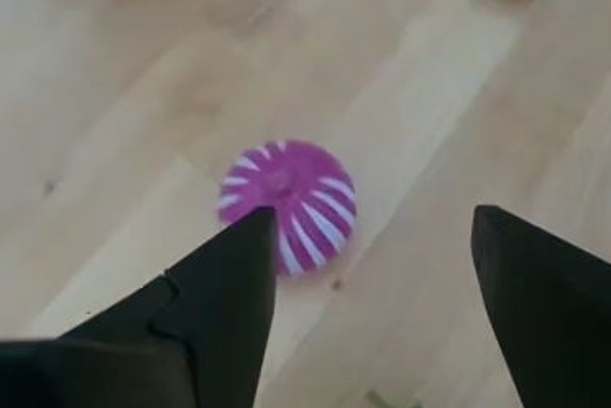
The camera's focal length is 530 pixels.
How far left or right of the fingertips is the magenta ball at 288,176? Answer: 0.027 m left
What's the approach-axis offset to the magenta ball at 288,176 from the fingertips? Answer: 0.087 m
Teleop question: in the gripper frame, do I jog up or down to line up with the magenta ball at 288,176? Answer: down
